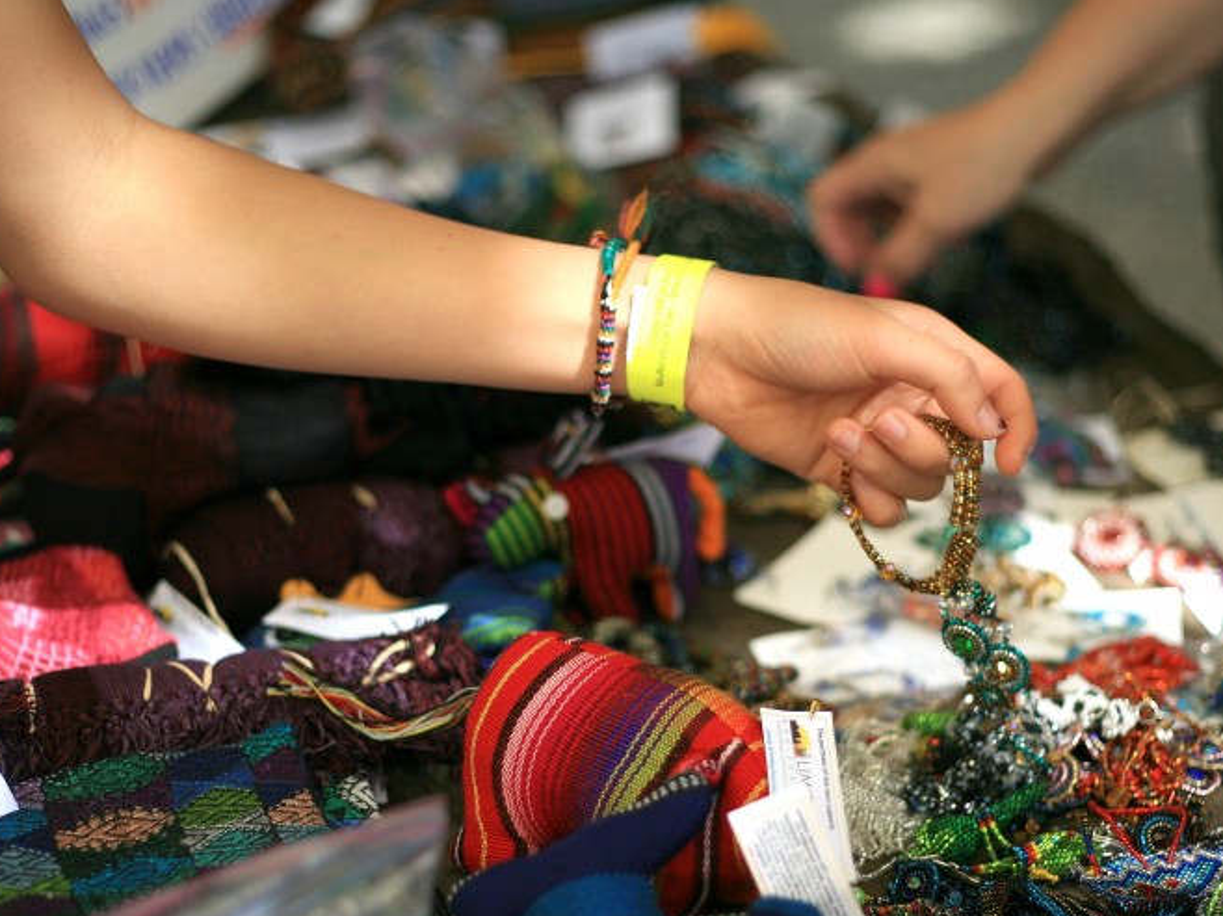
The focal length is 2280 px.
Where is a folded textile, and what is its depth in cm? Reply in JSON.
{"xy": [15, 868], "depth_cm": 75.0}
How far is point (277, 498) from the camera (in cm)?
93.3
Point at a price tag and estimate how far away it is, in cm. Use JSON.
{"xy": [798, 861], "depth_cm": 75.3}
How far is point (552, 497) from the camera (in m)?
0.93
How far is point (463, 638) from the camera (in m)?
0.87
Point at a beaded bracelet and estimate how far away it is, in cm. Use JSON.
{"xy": [604, 344], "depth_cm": 80.5}
